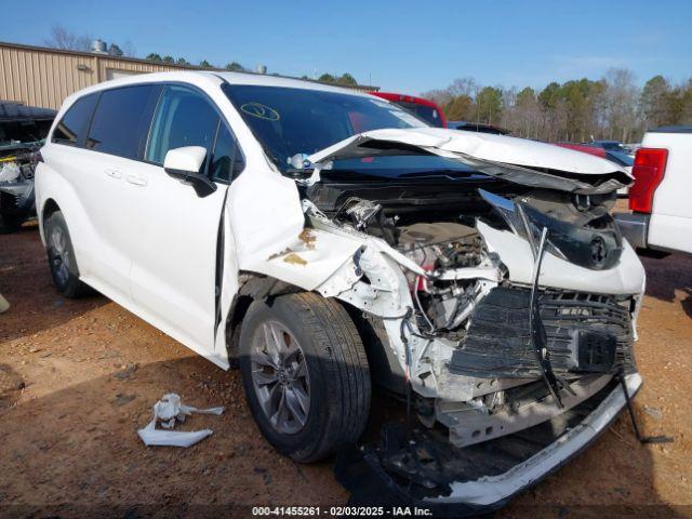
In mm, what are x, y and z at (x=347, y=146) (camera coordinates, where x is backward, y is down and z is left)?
(-2879, -590, -8)

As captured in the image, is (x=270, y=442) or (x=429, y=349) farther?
(x=270, y=442)

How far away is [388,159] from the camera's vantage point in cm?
347

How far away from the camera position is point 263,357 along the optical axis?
2842 millimetres

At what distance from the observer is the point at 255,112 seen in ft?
10.5

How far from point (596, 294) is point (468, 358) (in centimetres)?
76

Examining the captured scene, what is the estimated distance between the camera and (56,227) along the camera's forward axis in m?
4.93

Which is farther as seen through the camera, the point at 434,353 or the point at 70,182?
the point at 70,182

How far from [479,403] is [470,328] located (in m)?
0.35

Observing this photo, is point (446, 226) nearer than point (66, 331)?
Yes

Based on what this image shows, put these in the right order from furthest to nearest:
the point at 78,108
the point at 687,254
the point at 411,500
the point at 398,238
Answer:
the point at 78,108 > the point at 687,254 > the point at 398,238 > the point at 411,500

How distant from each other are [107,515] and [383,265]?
164 centimetres

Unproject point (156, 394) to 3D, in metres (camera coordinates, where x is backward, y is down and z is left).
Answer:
(-3.46, 0.85, 1.19)

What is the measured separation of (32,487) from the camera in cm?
259

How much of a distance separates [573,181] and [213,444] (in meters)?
2.33

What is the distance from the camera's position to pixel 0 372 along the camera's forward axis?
3.71 m

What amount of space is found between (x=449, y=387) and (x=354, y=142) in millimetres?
1344

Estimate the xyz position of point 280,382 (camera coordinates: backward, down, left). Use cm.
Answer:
(-279, 62, 33)

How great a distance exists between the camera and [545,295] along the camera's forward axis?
2.38 m

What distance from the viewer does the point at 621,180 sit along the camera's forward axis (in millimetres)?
2854

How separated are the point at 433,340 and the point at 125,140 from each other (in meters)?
2.85

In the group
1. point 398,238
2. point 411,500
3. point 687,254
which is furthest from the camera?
point 687,254

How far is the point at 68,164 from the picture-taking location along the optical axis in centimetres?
460
